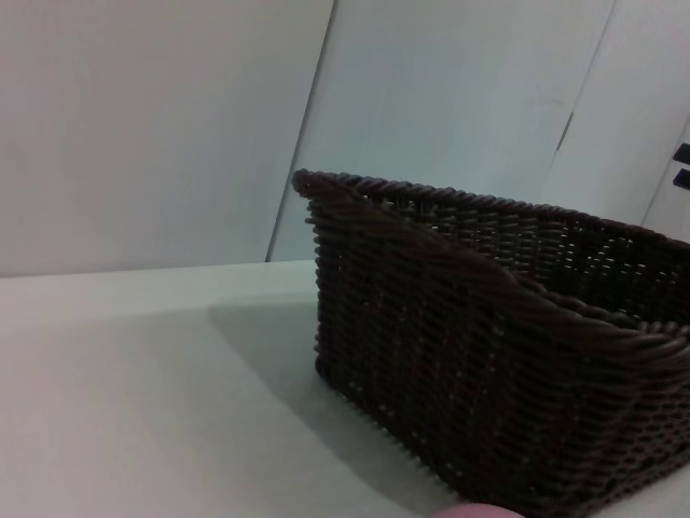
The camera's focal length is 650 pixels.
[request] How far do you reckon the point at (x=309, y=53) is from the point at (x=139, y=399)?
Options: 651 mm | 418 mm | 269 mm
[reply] 269 mm
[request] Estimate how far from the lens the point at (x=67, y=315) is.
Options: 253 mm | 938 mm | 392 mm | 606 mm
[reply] 392 mm
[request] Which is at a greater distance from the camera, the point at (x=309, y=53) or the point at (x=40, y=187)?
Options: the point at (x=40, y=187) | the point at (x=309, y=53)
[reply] the point at (x=309, y=53)
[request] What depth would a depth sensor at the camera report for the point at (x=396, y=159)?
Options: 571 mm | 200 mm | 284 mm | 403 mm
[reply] 571 mm
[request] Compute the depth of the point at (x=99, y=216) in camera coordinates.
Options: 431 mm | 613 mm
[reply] 431 mm
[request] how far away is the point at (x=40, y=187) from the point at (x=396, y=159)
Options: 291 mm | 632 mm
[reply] 291 mm
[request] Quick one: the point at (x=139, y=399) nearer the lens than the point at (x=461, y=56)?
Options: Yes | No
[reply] Yes
